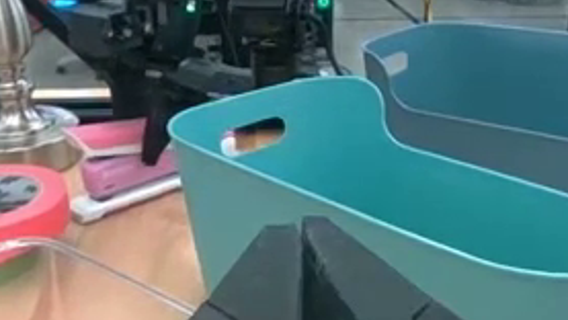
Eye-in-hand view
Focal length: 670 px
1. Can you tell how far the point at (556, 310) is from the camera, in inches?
Roughly 9 inches
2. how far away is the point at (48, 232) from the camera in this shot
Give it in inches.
Roughly 18 inches
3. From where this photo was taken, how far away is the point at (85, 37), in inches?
Roughly 21 inches
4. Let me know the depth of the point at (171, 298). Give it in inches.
Roughly 17 inches
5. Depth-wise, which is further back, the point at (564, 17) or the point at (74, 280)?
The point at (564, 17)
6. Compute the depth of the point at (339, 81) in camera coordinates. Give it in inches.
Roughly 18 inches
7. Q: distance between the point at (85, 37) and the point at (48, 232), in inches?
Roughly 6 inches
